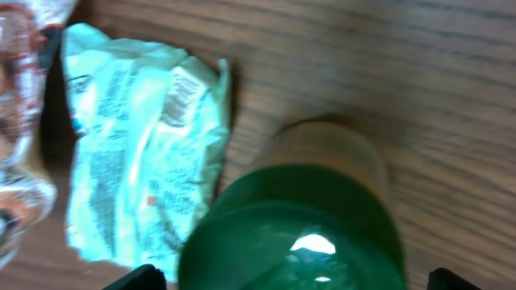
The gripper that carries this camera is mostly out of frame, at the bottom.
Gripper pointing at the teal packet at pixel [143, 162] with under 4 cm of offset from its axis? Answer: no
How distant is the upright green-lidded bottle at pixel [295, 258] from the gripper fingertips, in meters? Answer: 0.027 m
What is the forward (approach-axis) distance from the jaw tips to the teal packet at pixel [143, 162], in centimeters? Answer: 6.3 cm
